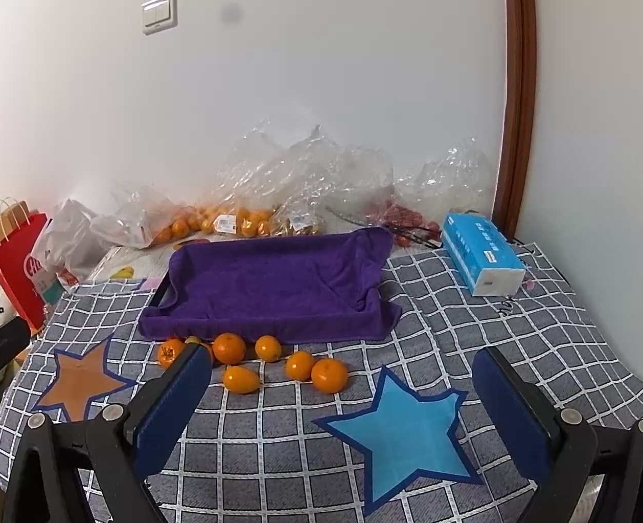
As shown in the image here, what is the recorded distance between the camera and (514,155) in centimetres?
59.7

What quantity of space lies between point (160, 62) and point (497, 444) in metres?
0.870

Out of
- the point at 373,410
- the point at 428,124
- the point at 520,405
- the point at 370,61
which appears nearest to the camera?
the point at 520,405

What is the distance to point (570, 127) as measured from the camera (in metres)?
0.411

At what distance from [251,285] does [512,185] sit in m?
0.620

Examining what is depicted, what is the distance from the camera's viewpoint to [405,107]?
0.595 m

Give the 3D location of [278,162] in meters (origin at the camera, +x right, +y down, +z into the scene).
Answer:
(-0.089, -0.202, 0.620)

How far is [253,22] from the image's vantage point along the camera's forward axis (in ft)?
1.627

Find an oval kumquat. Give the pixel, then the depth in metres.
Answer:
(240, 379), 0.323 metres

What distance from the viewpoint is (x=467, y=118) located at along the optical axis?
1.962 ft

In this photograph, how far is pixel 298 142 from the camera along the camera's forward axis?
0.639 metres

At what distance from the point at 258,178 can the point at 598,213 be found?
655 mm

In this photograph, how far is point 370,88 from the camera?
57.6 centimetres

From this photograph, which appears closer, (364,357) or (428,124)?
(364,357)

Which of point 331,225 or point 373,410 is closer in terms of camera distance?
point 373,410

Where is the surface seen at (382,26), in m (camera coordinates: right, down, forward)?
(0.114, -0.477, 0.500)

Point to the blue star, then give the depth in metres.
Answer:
(399,430), 0.275 metres

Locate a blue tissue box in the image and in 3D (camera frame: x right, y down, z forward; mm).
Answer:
[481, 260], at (227, -1, 407)

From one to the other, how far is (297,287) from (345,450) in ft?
0.865

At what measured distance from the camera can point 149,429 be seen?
0.216 ft

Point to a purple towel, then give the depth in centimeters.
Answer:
(270, 287), 48.3 centimeters
